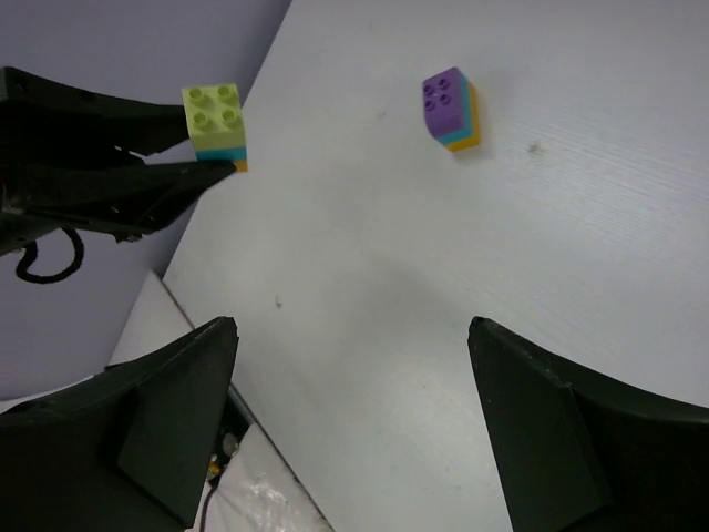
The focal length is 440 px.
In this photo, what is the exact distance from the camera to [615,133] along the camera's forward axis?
0.359 m

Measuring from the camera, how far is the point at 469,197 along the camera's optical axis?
1.421 feet

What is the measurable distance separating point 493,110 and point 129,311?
0.738m

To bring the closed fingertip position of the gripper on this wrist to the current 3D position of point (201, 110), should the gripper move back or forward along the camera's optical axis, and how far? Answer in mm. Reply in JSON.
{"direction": "forward", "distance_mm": 103}

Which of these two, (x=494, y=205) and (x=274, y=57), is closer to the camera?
(x=494, y=205)

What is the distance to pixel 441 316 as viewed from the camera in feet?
1.410

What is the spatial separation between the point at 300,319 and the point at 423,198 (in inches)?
8.45

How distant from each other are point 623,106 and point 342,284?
1.057 feet

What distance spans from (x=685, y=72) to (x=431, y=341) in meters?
0.305

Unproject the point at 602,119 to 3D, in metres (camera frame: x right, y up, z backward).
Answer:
(0.214, 0.123, -0.367)

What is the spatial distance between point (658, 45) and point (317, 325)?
42.4cm

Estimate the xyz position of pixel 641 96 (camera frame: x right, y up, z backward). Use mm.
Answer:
(238, 136, -352)

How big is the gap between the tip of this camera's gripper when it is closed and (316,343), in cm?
38.7

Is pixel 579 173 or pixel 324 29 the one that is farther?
pixel 324 29

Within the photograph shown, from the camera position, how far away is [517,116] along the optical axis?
16.32 inches

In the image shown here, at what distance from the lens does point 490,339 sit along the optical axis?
123 millimetres

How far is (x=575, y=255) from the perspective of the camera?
0.363 m

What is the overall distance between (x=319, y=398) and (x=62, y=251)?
0.503 metres

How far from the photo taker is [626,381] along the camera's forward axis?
0.326 meters

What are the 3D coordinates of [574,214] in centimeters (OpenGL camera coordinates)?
(19.0, 4.2, -36.9)

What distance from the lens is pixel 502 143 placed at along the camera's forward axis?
16.56 inches

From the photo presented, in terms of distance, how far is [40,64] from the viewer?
1.853ft

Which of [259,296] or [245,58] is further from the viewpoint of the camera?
[245,58]

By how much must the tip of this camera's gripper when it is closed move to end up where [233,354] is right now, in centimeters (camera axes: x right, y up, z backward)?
(-4.0, -1.0, 0.0)

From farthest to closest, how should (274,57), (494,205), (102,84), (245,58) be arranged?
(245,58), (274,57), (102,84), (494,205)

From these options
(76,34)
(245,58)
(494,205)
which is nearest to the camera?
(494,205)

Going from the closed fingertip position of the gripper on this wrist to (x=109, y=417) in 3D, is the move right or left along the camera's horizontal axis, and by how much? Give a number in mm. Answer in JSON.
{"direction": "left", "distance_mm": 41}
